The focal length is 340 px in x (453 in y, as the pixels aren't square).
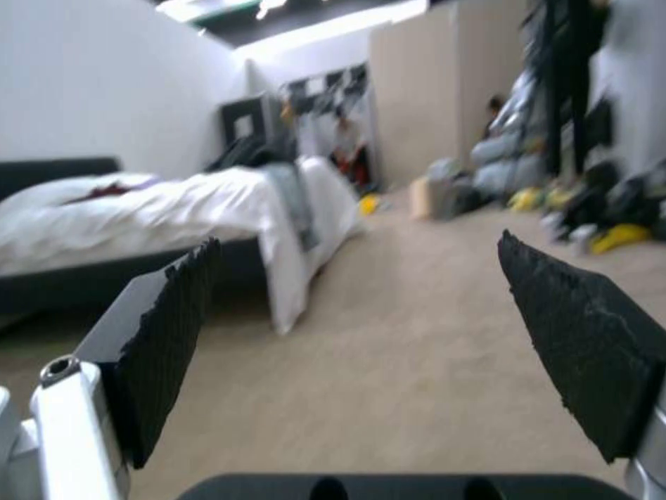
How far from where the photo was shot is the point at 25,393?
4.660 ft

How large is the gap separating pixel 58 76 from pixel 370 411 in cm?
324.6

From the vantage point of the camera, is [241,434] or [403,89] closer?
[241,434]

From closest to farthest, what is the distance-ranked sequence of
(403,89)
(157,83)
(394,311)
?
(394,311) → (157,83) → (403,89)

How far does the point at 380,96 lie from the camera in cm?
510.4

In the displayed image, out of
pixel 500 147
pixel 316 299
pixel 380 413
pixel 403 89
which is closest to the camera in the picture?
pixel 380 413

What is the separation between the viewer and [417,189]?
9.788 feet

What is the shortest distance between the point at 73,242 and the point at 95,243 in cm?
12.2

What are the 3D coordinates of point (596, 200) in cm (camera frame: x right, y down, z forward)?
(146.3, -20.4, 188.8)

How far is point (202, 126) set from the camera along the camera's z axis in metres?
4.728

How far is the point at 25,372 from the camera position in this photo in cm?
162.2

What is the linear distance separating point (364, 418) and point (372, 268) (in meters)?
1.175

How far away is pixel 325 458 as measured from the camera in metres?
0.856

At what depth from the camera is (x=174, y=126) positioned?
4.136 meters

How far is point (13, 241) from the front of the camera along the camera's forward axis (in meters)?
1.779

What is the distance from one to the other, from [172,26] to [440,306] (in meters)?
4.331

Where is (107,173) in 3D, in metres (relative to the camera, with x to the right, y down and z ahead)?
(-2.053, -0.523, 3.122)

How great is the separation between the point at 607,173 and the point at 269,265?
9.109 feet

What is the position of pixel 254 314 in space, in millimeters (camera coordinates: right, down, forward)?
(-403, 252, 1771)

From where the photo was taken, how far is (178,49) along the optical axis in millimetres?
4325

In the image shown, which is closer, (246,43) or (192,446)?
(192,446)

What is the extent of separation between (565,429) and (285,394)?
2.541ft

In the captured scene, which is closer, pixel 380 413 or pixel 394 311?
pixel 380 413
